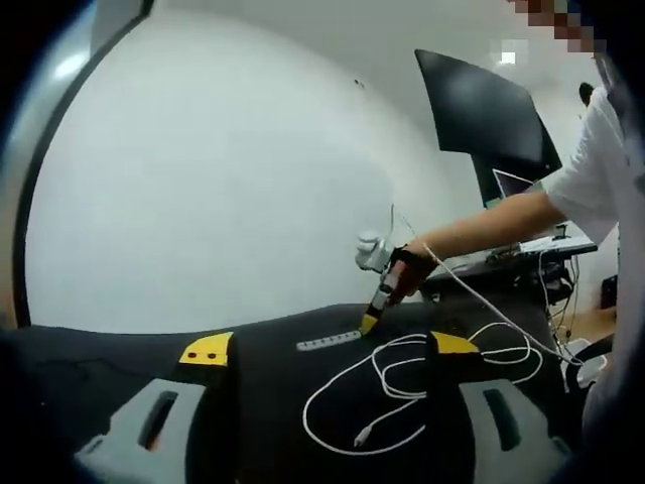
Question: Camera distance of pixel (296,77) in cm?
Answer: 92.8 cm

Question: Which one's further back, pixel (287,194) or pixel (425,231)?
Answer: pixel (425,231)

Question: For this image, determine the depth of pixel (289,146). [cm]
Answer: 81.0 cm

Question: Pixel (347,109) and pixel (418,204): which of them is farther from the lens?
Answer: pixel (418,204)

